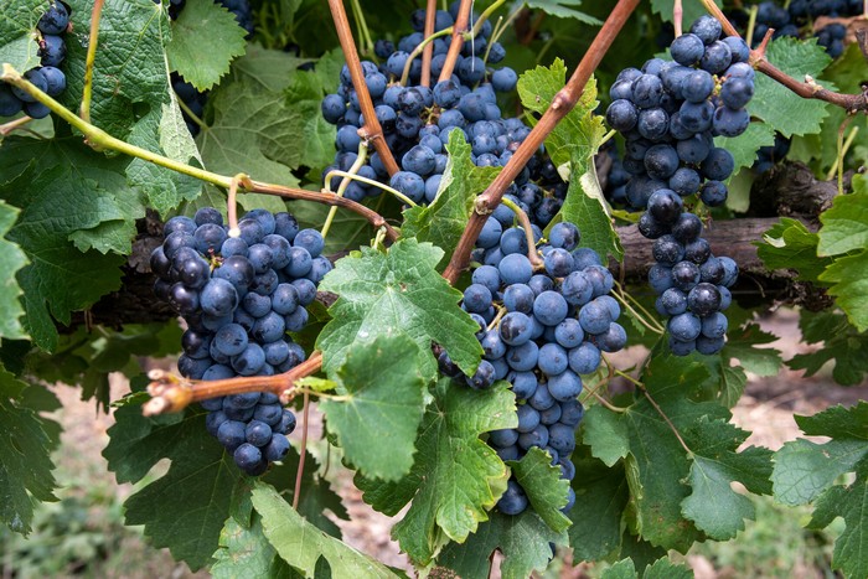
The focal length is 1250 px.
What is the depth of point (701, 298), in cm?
65.8
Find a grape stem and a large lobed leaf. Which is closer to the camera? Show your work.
Grape stem: at (206, 389), depth ≈ 52.1 cm
Large lobed leaf: at (448, 470), depth ≈ 62.6 cm
Comparison: 52.1 < 62.6
Closer: grape stem
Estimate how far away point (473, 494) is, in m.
0.613
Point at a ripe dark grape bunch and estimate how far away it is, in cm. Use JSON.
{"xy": [683, 170], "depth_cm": 65.4}
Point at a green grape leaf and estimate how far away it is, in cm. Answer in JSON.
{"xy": [678, 466], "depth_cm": 72.3}
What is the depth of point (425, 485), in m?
0.634
